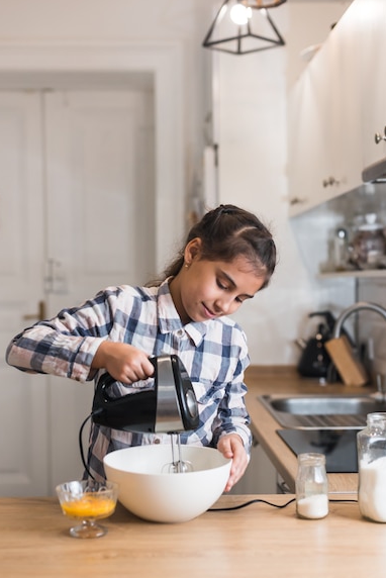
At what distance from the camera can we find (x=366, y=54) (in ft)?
7.03

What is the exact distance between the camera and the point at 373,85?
2.07m

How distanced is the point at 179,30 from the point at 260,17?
0.45 meters

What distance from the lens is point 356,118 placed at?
7.37ft

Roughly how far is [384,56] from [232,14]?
0.89 meters

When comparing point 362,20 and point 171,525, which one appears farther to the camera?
point 362,20

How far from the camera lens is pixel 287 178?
3.35m

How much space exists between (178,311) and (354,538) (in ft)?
2.08

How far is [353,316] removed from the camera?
3.48 meters

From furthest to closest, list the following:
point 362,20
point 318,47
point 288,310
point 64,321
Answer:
1. point 288,310
2. point 318,47
3. point 362,20
4. point 64,321

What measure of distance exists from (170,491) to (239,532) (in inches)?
5.2

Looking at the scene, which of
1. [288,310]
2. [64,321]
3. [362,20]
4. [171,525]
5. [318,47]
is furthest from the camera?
[288,310]

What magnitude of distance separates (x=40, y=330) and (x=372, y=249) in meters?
1.56

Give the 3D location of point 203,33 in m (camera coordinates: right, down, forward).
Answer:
(0.05, -1.09, 3.58)

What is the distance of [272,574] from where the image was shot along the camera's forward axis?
1123 mm

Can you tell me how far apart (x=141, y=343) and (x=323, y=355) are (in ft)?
5.71

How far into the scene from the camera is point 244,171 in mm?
3338

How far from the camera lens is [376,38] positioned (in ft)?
6.64

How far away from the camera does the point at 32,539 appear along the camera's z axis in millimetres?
1282

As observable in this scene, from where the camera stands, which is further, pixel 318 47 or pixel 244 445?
pixel 318 47

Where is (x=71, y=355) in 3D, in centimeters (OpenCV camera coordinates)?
(-22, 12, 148)

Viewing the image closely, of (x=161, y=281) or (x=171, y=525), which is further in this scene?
(x=161, y=281)

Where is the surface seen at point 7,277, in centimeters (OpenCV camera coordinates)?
(-85, -5, 385)
